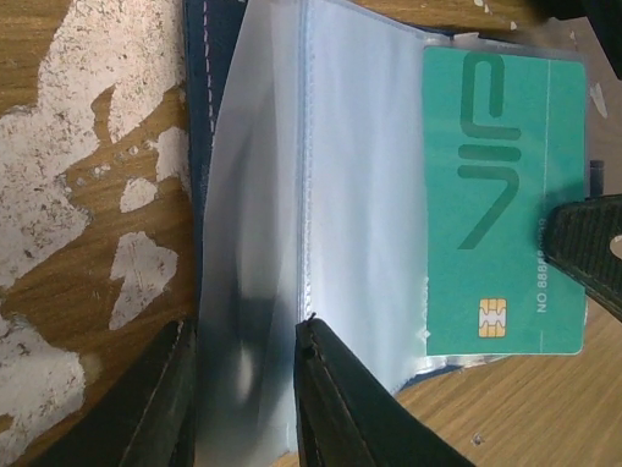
how much do i slide the jaws over and up or down so they're lined up on the teal credit card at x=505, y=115
Use centimetres. Roughly is fine.
Answer: right by 7, then up by 3
Would a 3 cm advance of the TCP along its approach vector fall short of the teal credit card?
Answer: yep
